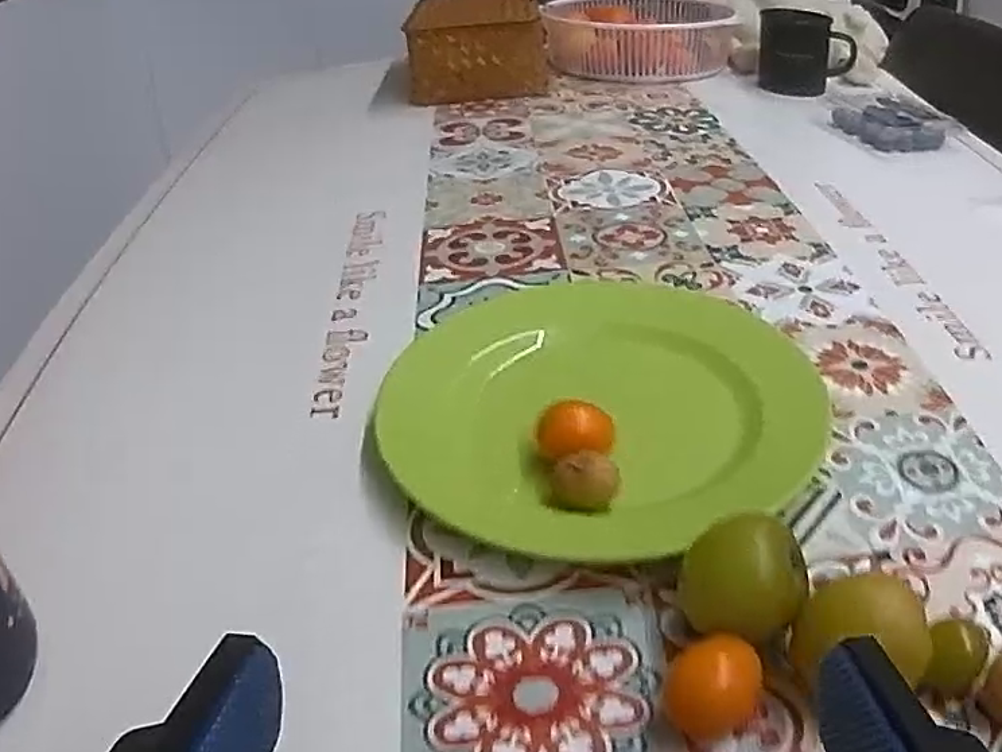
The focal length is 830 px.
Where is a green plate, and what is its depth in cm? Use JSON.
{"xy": [694, 356], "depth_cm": 45.3}
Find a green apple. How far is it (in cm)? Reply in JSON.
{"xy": [744, 574], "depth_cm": 28.3}
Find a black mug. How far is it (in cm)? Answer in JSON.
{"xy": [797, 49], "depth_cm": 87.0}
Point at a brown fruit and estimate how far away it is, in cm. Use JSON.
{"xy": [586, 480], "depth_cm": 35.3}
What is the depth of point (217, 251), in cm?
62.4
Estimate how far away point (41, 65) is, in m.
1.25
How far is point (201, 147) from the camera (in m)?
0.86
